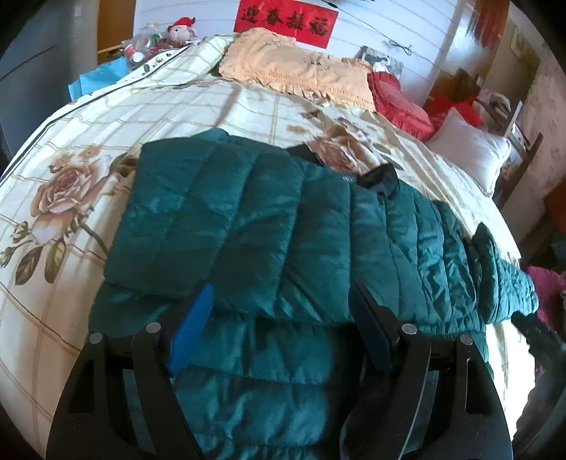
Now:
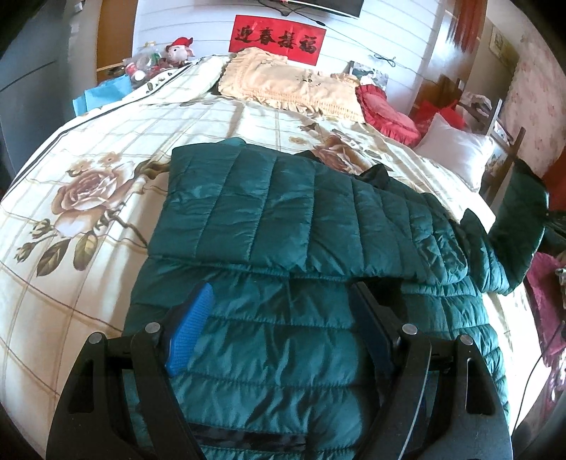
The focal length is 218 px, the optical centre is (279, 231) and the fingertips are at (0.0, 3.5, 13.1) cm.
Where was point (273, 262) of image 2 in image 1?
[233, 305]
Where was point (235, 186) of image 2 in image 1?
[197, 198]
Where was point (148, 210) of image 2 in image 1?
[113, 219]
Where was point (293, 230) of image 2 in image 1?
[262, 263]
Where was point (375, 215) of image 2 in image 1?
[375, 239]
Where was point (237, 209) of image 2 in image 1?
[197, 230]
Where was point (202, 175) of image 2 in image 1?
[162, 183]
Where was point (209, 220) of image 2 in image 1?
[163, 244]
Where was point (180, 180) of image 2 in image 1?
[138, 189]
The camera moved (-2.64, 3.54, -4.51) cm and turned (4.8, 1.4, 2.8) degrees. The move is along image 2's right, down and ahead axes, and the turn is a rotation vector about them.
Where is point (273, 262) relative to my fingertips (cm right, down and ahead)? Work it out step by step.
Same point in image 1: (233, 305)
Lens distortion: small
Without the rotation = (233, 305) rotated by (-4.8, -1.4, -2.8) degrees = (230, 329)
Parallax in y = 329 - 262 = 67 px
Pixels from centre = 329 - 231 = 98 px
Depth = (focal length * move down - pixels from centre * move ahead) / parallax = (218 * 3.54 - 98 * (-4.51)) / 67 = (771.72 - (-441.98)) / 67 = 1213.7 / 67 = 18.1 cm
Right of the camera = (x - centre x) * depth / focal length = (273 - 279) * 18.1 / 218 = -0.5 cm
Down from the camera = (y - centre y) * depth / focal length = (262 - 231) * 18.1 / 218 = 2.6 cm
From the fingertips = (right, down, depth) - fingertips = (-0.5, 2.6, 18.1) - (0.0, 3.5, 13.1) = (-0.5, -0.9, 5.0) cm
Would closing now pinch that exact spot? no
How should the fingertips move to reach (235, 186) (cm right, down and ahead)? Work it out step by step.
Same point in image 1: (197, 198)
Lens distortion: small
Without the rotation = (197, 198) rotated by (-4.8, -1.4, -2.8) degrees = (191, 220)
Parallax in x = 191 - 235 = -44 px
Pixels from centre = 191 - 279 = -88 px
Depth = (focal length * move right - pixels from centre * move ahead) / parallax = (218 * (-2.64) - (-88) * (-4.51)) / (-44) = (-575.52 - 396.88) / (-44) = -972.4 / (-44) = 22.1 cm
Right of the camera ~ -4.7 cm
Down from the camera ~ -4.8 cm
From the fingertips = (right, down, depth) - fingertips = (-4.7, -4.8, 22.1) - (0.0, 3.5, 13.1) = (-4.7, -8.3, 9.0) cm
Would closing now pinch that exact spot? no
